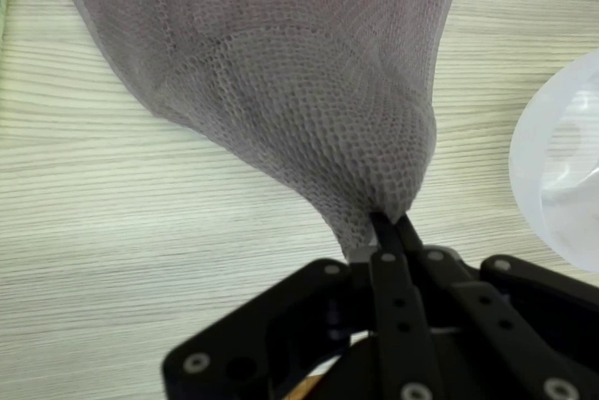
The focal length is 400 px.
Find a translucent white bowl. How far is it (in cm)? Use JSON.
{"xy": [589, 140], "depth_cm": 40.6}
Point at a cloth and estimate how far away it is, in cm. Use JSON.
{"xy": [295, 76], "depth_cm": 17.3}
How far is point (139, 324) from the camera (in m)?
0.374
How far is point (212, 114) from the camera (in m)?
0.192
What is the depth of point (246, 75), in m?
0.179
